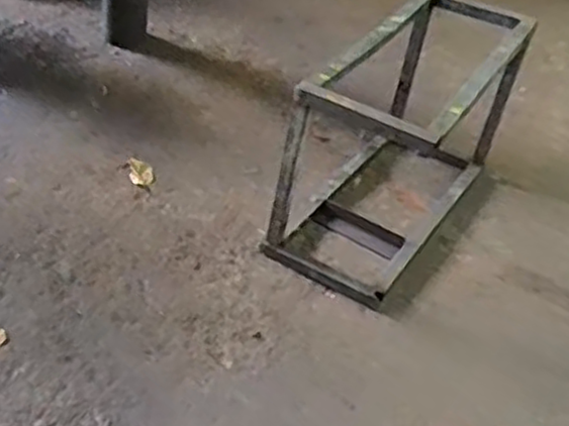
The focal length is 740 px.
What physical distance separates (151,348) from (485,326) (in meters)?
0.565

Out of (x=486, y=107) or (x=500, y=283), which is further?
(x=486, y=107)

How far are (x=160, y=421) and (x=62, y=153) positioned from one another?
2.029 feet

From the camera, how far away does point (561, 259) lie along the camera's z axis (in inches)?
57.62

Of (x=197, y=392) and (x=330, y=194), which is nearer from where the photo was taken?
(x=197, y=392)

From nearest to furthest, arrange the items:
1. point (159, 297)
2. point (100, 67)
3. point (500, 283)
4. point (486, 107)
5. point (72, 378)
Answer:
point (72, 378)
point (159, 297)
point (500, 283)
point (486, 107)
point (100, 67)

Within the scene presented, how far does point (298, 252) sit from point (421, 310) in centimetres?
23.0

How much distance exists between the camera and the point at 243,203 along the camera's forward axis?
1.442 m

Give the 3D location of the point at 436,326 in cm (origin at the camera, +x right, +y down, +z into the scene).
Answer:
(24.7, 19.0, 128.6)

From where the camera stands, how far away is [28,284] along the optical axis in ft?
3.860

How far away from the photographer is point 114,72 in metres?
1.756

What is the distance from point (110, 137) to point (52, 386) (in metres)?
0.597

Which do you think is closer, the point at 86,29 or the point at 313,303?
the point at 313,303

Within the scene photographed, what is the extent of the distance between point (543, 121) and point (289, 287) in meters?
0.940

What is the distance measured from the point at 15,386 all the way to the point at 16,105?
2.428 ft

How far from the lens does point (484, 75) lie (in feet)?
4.107

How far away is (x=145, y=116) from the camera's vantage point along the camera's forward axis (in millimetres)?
1555

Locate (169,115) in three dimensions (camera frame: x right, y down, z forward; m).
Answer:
(-0.246, -0.206, 1.548)

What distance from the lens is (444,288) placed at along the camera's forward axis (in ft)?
4.423

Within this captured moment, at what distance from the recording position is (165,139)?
1.507 m

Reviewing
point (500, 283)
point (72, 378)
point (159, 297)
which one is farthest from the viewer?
point (500, 283)

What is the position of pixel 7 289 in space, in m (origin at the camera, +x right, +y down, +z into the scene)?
(-0.450, 0.124, 1.155)

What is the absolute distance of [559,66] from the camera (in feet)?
6.982
